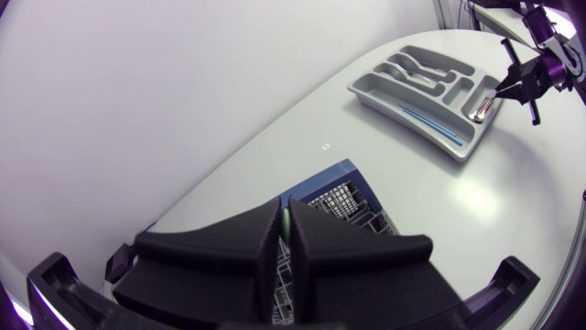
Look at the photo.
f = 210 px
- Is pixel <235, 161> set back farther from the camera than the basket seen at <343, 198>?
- Yes.
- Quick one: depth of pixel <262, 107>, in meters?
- Approx. 0.688 m.
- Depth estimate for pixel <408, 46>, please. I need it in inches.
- Approx. 19.9 in.
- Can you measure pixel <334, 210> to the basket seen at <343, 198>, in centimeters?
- Approx. 1.9 cm.
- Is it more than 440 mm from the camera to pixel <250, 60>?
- Yes.
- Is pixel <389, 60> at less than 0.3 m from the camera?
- No.
